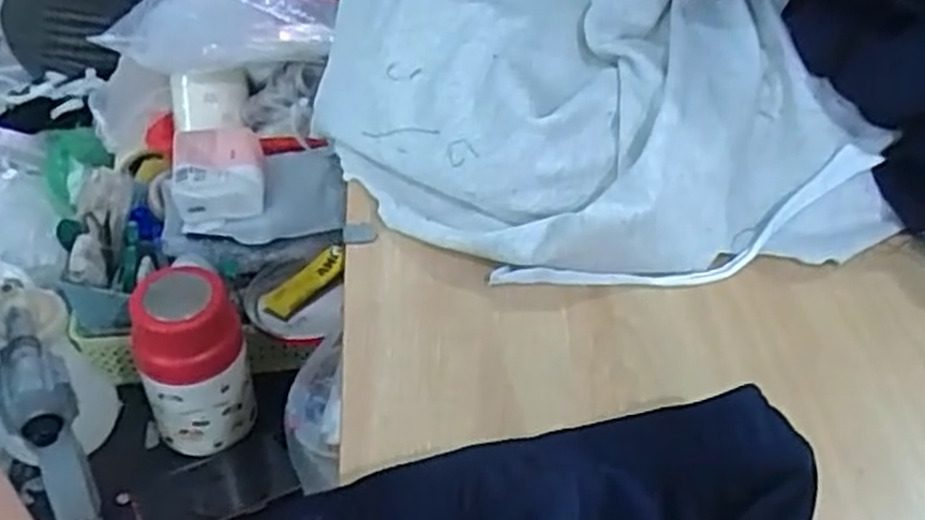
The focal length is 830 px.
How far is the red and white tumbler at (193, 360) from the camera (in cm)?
80.5
